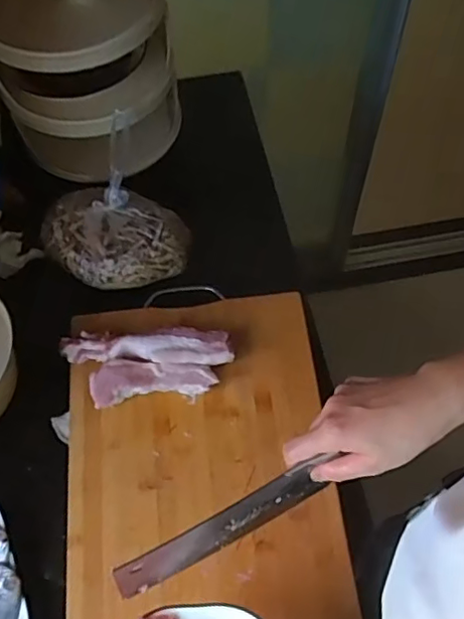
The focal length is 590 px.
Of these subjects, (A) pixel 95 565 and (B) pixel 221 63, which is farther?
(B) pixel 221 63

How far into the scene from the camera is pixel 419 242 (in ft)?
6.132

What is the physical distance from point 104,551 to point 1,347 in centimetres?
24.7

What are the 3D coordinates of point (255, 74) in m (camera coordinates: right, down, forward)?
(0.041, -0.418, 1.062)

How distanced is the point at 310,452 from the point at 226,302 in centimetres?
32.6

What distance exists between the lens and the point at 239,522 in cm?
46.9

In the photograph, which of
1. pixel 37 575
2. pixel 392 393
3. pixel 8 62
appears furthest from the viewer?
pixel 8 62

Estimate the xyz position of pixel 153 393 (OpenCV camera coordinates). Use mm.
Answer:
(-91, 97, 680)

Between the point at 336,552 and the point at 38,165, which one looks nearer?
the point at 336,552

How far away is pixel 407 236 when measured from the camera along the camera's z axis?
1857 millimetres

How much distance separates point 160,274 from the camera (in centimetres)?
76.6

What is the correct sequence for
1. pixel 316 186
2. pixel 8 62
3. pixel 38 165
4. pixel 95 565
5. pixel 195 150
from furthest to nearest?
pixel 316 186
pixel 195 150
pixel 38 165
pixel 8 62
pixel 95 565

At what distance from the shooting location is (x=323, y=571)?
59.5 centimetres

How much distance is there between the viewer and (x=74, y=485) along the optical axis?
2.064 feet

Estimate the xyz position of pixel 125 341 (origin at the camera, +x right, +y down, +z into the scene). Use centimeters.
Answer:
(-12.3, 3.7, 68.1)

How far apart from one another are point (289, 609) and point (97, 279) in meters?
0.451

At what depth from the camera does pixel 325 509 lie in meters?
0.616

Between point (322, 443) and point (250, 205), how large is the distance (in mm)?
895

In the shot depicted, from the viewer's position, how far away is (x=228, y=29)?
3.146ft

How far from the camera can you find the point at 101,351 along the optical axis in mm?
683

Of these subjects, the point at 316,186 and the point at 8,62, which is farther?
the point at 316,186

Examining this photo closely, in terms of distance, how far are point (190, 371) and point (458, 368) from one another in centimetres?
32.0

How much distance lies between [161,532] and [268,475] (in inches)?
5.04
